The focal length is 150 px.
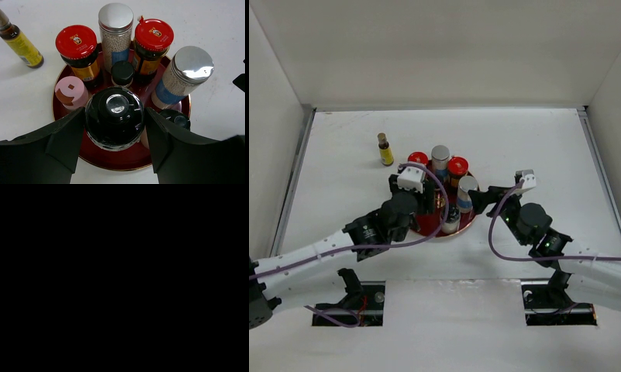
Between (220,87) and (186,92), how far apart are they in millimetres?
190

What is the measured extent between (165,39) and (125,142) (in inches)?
7.34

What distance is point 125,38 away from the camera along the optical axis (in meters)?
0.257

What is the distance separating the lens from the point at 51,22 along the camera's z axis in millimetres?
429

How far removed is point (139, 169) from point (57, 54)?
0.338 m

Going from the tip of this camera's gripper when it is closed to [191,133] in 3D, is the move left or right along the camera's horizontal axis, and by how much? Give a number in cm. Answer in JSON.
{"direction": "right", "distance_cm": 4.4}

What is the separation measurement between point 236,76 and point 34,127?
505 millimetres

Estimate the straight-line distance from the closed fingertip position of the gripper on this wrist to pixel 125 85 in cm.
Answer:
12.3

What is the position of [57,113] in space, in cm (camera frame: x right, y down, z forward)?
(-13.2, 4.2, 31.4)

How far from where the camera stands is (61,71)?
1.124 feet

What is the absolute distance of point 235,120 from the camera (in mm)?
339

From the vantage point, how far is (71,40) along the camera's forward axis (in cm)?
23.7

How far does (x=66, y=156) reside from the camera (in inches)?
3.90

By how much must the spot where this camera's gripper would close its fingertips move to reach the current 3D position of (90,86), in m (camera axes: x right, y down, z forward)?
(-0.061, -0.035, 0.184)

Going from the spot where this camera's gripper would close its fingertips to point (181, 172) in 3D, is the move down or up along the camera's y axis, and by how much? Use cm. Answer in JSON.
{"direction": "down", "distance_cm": 1.7}

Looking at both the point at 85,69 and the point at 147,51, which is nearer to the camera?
the point at 147,51

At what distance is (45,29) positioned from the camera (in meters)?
0.420

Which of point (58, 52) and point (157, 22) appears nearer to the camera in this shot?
point (157, 22)

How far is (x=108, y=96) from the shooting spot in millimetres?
128

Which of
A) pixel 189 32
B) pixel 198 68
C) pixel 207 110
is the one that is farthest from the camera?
pixel 189 32

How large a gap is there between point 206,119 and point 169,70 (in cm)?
18.5

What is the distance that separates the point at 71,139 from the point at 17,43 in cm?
28.3

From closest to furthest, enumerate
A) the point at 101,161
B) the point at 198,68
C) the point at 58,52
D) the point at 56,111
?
the point at 198,68 < the point at 101,161 < the point at 56,111 < the point at 58,52

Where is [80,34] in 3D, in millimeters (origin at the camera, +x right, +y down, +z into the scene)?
(-64, -97, 242)

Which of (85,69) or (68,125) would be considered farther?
(85,69)

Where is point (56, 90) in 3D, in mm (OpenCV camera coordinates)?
(-99, -6, 235)

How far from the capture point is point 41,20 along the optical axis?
0.432 meters
